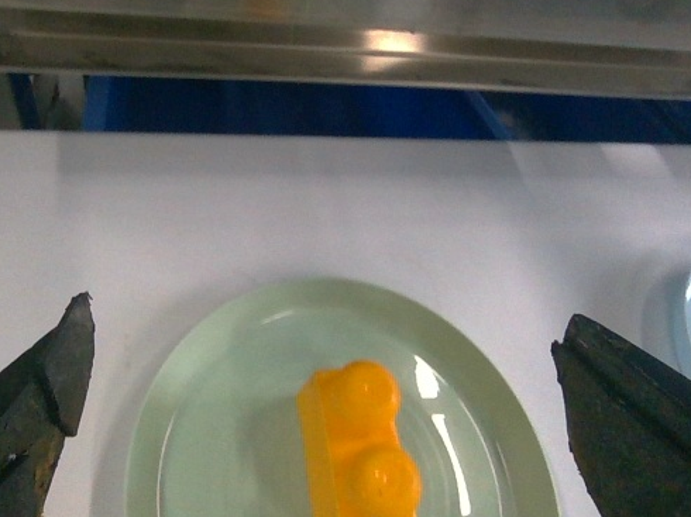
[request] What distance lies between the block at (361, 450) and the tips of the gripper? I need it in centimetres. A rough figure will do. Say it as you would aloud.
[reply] twelve centimetres
